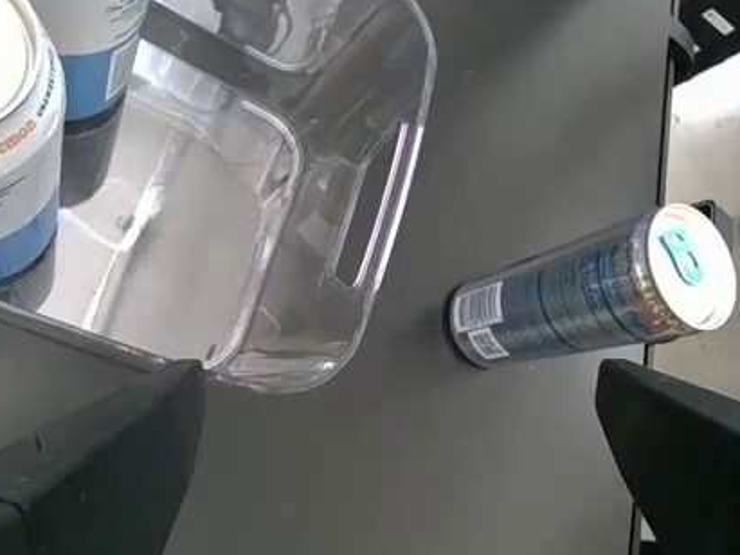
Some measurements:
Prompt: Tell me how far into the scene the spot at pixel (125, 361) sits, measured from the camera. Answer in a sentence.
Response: Looking through the camera, the spot at pixel (125, 361) is about 24.9 cm away.

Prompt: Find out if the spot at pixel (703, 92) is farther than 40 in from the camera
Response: yes

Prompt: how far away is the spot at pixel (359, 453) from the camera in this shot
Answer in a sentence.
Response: In this image, the depth of the spot at pixel (359, 453) is roughly 29.2 cm.

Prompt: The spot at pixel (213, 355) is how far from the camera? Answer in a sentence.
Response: The distance between the lens and the spot at pixel (213, 355) is 26.9 cm.

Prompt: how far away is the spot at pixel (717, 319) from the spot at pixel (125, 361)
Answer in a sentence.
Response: The spot at pixel (125, 361) and the spot at pixel (717, 319) sit about 24.5 cm from each other.

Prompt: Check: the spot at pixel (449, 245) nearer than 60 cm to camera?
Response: yes

